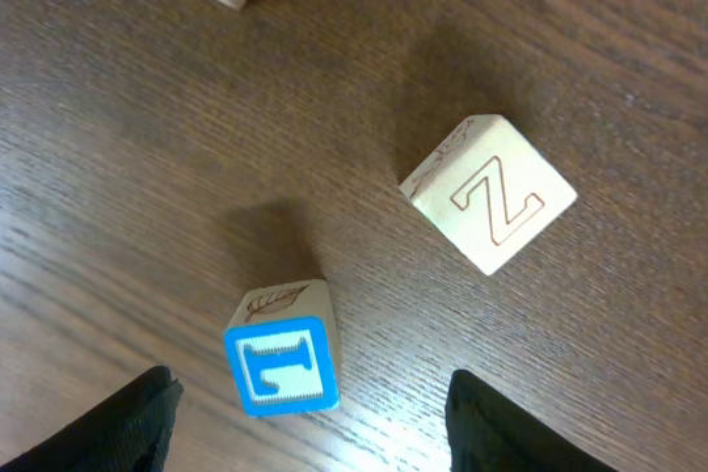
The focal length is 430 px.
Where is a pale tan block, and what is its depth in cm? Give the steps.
Location: (488, 190)
Endpoints: (445, 234), (532, 147)
Span in the image = √((532 - 445)² + (234 - 147)²) = 123 px
True span ≈ 3.0 cm
Depth = focal length × true span / span in the image = 430 × 3.0 / 123 = 10.5 cm
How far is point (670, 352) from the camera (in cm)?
14.7
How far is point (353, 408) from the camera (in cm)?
16.3
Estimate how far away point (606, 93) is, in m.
0.129
